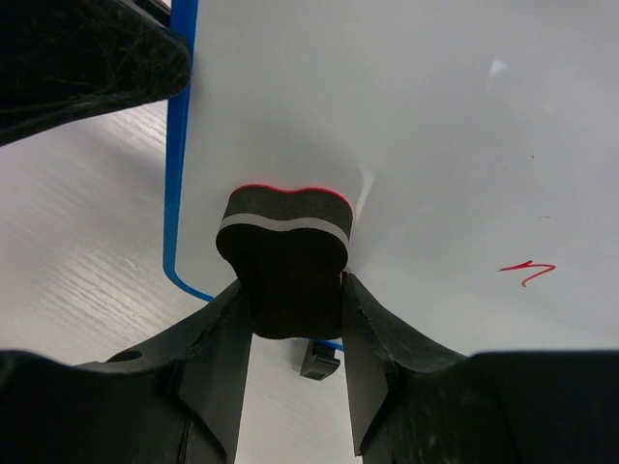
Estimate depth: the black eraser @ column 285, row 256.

Roughly 12.1 centimetres.

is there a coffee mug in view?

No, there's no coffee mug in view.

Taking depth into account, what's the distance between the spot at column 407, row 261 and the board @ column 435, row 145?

It's about 4.8 centimetres.

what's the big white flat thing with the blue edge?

It looks like a whiteboard with a blue frame.

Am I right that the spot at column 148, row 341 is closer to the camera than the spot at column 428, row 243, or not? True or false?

True.

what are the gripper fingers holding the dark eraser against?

The dark eraser is on the white surface of the board.

